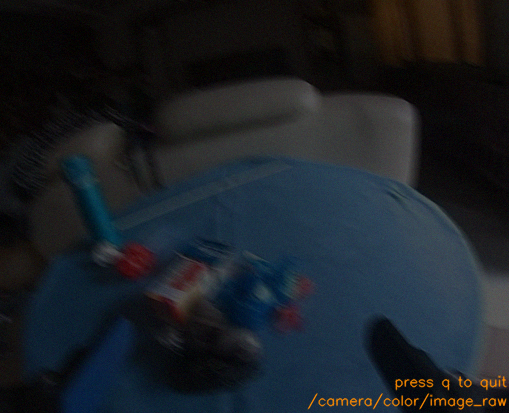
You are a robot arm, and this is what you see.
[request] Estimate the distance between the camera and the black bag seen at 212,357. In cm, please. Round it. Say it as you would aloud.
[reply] Twenty-seven centimetres.
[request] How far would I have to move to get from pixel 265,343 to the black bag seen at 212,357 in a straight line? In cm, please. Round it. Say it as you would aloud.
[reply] Eight centimetres.
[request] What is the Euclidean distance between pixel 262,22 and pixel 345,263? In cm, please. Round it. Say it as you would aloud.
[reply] Four hundred sixty-eight centimetres.
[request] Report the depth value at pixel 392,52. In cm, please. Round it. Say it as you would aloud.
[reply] Three hundred twenty-nine centimetres.
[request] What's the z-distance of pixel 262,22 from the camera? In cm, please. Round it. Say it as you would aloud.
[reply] Three hundred ninety-two centimetres.
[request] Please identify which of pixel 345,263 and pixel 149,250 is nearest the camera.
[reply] Pixel 345,263.
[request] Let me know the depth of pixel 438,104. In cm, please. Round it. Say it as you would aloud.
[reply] One hundred ninety-two centimetres.
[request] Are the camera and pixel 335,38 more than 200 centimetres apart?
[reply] Yes.
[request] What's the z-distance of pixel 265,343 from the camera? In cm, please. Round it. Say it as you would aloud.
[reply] Thirty-one centimetres.
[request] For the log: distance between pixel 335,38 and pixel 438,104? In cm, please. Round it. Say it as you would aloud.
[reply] Two hundred seventy-four centimetres.
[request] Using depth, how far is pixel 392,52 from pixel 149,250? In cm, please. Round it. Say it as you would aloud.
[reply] Four hundred twenty-four centimetres.
